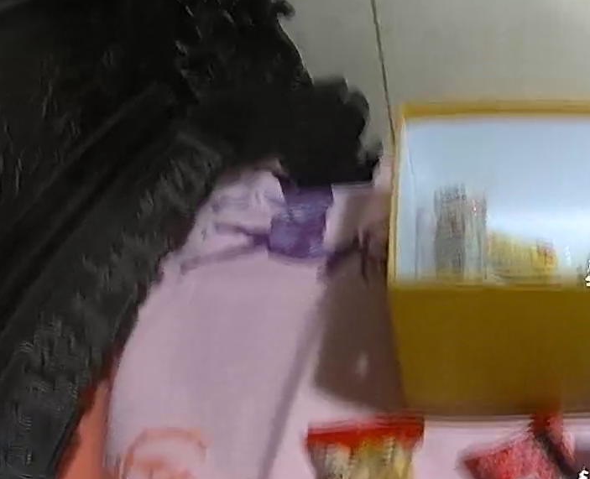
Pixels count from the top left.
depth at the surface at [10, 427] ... 270 mm.
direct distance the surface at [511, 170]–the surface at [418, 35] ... 198 mm.
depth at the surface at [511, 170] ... 422 mm.
